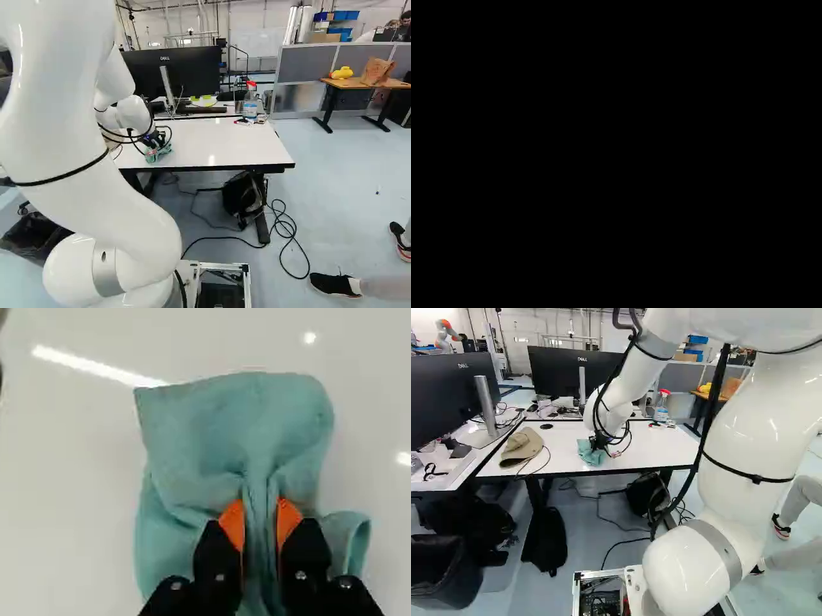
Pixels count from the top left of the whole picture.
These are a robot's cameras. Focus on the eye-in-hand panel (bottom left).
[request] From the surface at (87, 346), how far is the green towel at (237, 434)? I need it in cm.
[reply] 20.1 centimetres
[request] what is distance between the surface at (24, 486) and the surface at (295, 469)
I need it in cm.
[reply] 21.9 centimetres
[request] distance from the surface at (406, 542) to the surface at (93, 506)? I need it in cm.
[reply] 23.8 centimetres
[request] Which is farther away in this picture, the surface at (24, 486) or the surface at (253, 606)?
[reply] the surface at (24, 486)
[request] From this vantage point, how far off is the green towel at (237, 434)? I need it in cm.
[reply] 15.6 centimetres
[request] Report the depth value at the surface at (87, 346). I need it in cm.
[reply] 28.5 centimetres
